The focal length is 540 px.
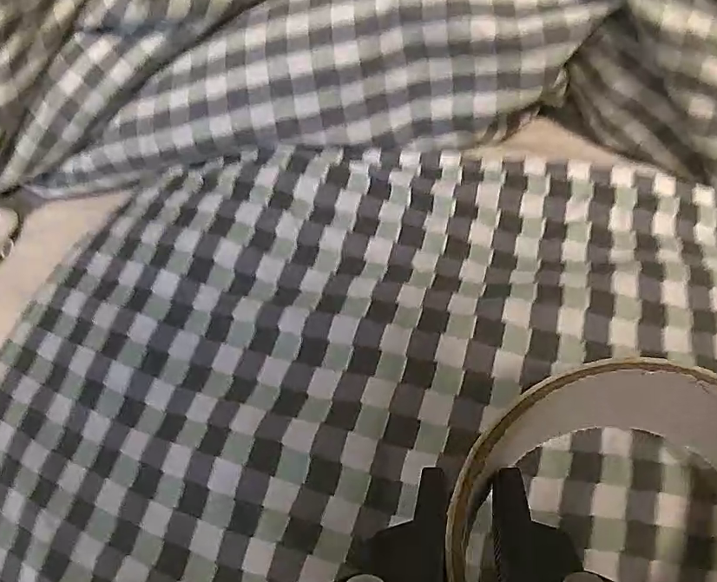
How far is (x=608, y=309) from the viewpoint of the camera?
0.550ft

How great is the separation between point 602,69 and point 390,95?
3.65 inches

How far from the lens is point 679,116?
0.19 metres

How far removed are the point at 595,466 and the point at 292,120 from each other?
18.1cm

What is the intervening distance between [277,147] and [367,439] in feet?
0.45

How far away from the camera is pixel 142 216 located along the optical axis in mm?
224

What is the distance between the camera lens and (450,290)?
7.35 inches

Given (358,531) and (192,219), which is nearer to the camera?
(358,531)

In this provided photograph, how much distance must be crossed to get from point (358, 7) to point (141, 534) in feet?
0.68

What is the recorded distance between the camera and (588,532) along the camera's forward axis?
0.402ft

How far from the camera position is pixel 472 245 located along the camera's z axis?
0.656 ft

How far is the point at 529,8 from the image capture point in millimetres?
188

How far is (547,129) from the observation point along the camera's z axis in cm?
24.4

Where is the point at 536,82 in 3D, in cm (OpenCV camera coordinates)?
(7.0, -8.9, 20.3)

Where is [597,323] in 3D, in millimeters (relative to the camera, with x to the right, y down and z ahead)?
(79, 10, 165)

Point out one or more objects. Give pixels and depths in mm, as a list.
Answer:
- checked bedsheet (227, 363): 179 mm
- tape roll (640, 519): 121 mm

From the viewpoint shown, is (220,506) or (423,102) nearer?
(220,506)

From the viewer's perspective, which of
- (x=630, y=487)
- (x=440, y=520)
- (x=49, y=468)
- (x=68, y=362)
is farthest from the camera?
(x=68, y=362)
